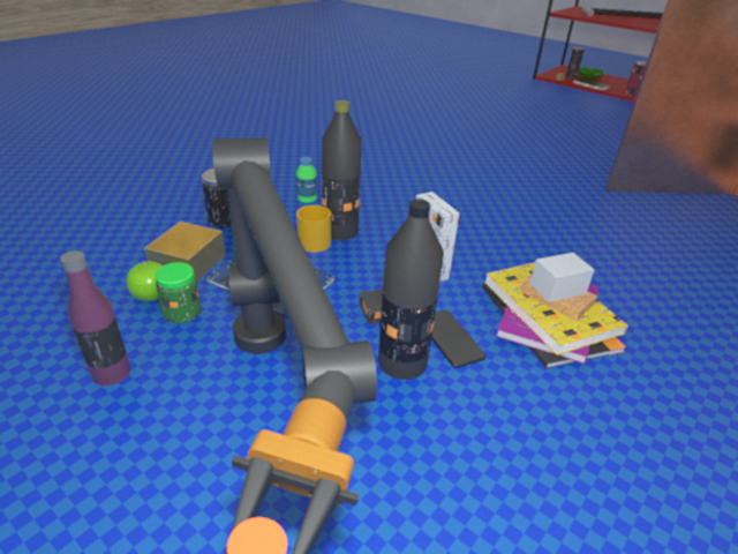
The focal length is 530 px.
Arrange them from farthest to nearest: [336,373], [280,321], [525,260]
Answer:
[525,260] → [280,321] → [336,373]

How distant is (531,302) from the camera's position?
100.0 cm

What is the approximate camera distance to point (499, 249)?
1.24 m

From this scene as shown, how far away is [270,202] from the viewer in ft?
2.33

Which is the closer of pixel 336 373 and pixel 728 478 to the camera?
pixel 336 373

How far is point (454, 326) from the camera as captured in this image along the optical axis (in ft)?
3.28

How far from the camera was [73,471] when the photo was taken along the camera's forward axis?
728 mm

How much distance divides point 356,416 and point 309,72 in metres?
1.99

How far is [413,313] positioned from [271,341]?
267mm

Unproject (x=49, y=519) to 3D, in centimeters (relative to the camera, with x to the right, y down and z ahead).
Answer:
(-40.8, 30.9, 67.1)

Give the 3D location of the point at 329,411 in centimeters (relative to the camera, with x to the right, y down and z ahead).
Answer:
(-4.0, 13.5, 52.9)

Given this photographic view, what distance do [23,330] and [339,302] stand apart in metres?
0.58

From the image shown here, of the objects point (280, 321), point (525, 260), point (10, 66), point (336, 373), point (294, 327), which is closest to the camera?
point (336, 373)

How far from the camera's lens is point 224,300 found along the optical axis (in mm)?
1045

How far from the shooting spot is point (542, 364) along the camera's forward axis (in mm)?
936

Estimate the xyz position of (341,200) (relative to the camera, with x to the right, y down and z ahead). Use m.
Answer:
(-0.061, -0.173, 1.185)

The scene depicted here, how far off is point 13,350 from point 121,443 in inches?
12.38

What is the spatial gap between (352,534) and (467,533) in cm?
14.9

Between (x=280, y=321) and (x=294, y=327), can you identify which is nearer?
(x=294, y=327)

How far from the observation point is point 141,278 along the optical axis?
987 mm

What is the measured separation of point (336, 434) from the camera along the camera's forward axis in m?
0.52

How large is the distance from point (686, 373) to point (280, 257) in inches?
29.63
